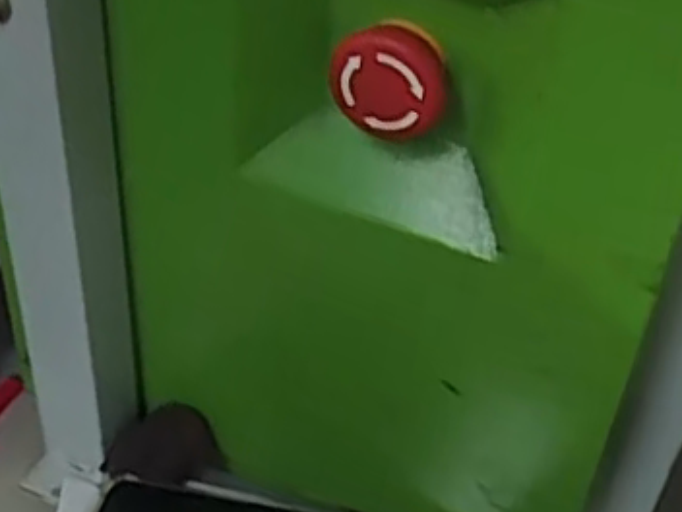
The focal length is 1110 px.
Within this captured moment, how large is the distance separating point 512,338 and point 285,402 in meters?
0.112

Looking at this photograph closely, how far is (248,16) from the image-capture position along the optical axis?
1.145 ft

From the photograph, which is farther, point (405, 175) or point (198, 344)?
point (198, 344)

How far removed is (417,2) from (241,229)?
0.360 feet

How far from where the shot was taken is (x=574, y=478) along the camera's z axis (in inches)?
16.50

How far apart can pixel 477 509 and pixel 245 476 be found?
0.365 ft

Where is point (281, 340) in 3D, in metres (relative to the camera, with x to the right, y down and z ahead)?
(-0.023, 0.033, 0.434)

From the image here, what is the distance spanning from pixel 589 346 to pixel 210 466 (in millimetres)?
199

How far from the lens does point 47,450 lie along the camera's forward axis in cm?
49.6

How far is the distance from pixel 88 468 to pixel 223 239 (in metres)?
0.145

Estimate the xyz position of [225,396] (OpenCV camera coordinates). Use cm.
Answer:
(-4.8, 5.9, 46.8)

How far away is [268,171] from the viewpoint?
383 mm

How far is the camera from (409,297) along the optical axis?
393 millimetres

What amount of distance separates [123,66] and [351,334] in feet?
0.417

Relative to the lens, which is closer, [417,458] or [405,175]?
[405,175]

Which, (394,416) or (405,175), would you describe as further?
(394,416)

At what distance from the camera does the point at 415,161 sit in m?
0.375

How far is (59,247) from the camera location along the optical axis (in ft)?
1.362

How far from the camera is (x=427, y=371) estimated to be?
0.413 meters

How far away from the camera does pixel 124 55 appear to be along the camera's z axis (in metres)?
0.372

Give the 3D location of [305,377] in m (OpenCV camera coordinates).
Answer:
(-0.014, 0.048, 0.441)
